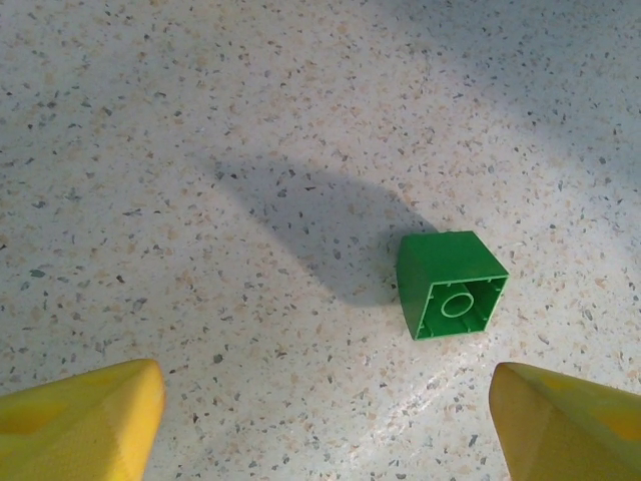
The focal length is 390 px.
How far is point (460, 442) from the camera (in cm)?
16.1
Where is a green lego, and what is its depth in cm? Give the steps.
Position in the image: (453, 281)
Opposite edges: (398, 289), (507, 274)
Size in pixels = sqrt((507 - 398)**2 + (289 - 274)**2) = 110 px
Actual size ~ 4.2 cm
Distance = focal length * actual size / size in pixels = 390 * 4.2 / 110 = 14.9 cm
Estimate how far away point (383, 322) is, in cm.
16.3
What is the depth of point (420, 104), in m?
0.181
